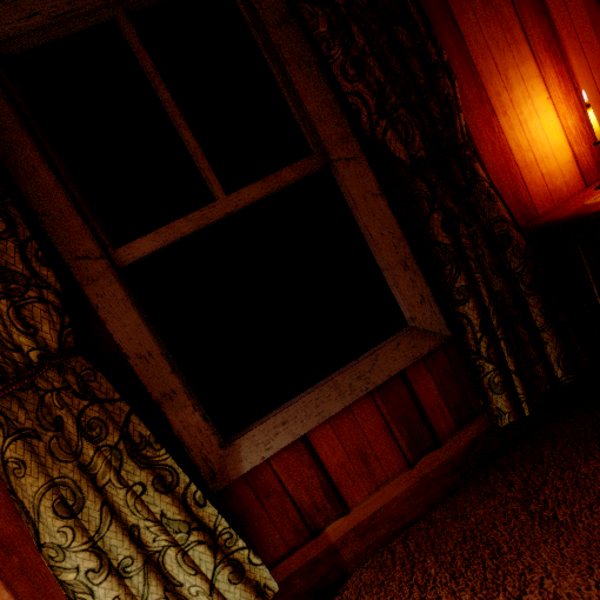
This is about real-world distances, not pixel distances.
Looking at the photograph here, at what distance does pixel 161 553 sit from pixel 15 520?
48cm

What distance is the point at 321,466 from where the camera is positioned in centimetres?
140

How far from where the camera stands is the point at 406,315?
150 centimetres

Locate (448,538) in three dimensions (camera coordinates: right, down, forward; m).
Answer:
(0.55, 0.88, 1.34)

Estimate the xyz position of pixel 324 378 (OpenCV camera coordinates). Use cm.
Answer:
(10, 31, 145)

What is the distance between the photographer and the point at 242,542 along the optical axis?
3.95 feet

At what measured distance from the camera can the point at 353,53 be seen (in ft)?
4.16

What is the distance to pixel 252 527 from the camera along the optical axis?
4.41 ft

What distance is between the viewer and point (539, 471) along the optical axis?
1.41 m

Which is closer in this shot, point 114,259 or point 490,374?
point 114,259

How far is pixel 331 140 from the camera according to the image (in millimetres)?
1397

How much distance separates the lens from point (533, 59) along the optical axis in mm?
1618

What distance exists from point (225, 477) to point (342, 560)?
0.60 meters

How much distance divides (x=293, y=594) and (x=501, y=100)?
2136 mm

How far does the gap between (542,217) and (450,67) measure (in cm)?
71

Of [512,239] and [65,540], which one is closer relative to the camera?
[65,540]

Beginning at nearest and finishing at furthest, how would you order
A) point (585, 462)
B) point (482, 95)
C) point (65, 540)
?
point (65, 540) → point (585, 462) → point (482, 95)

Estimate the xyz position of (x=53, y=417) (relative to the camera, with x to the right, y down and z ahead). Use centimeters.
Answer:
(-70, 34, 109)

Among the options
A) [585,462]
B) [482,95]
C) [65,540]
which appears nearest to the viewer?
[65,540]

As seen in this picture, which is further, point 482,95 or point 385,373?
point 482,95

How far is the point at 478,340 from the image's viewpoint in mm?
1377

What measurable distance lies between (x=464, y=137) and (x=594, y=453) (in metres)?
1.28
